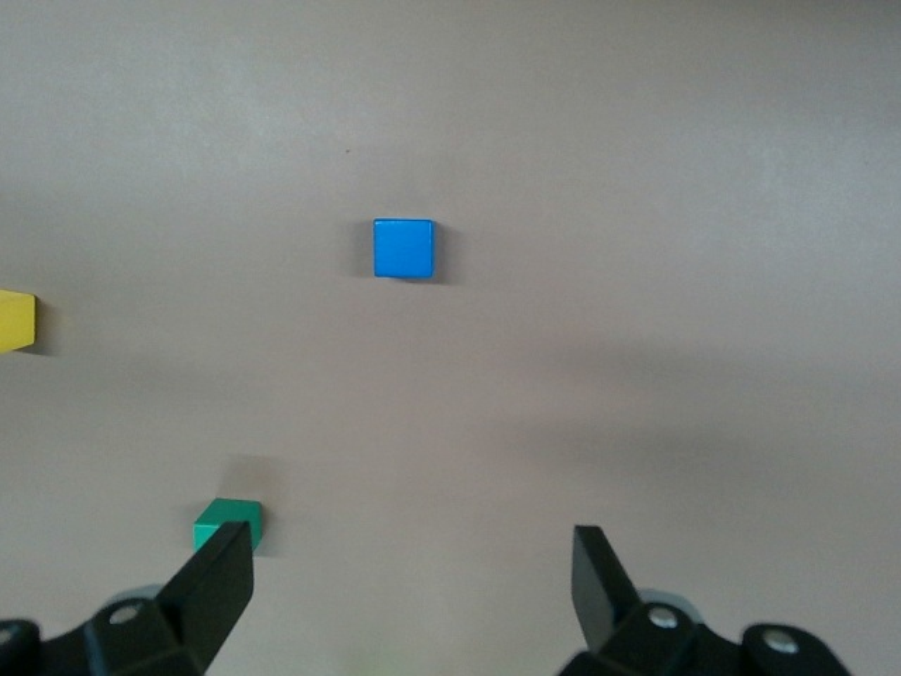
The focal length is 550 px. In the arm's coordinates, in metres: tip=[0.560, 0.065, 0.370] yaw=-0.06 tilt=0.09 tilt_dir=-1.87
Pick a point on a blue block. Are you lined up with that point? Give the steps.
Blue block: pixel (404, 247)
Where the gripper would land: (446, 324)
Gap right in the image ≈ -0.034 m
Gap up in the image ≈ 0.076 m
Image right, in the arm's axes = (cos(yaw), sin(yaw)) = (cos(-0.06), sin(-0.06)) = (0.998, -0.060)
Image up, in the arm's axes = (-sin(yaw), cos(yaw)) = (0.060, 0.998)
Move = gap right * image right + gap up * image up = -0.034 * (0.998, -0.060) + 0.076 * (0.060, 0.998) = (-0.029, 0.078) m
New position = tip + move = (0.560, 0.065) + (-0.029, 0.078) = (0.531, 0.143) m
Length of the move = sqrt((-0.029)^2 + 0.078^2) = 0.083 m
Lined up (within 0.02 m)? 0.083 >= 0.02, so no
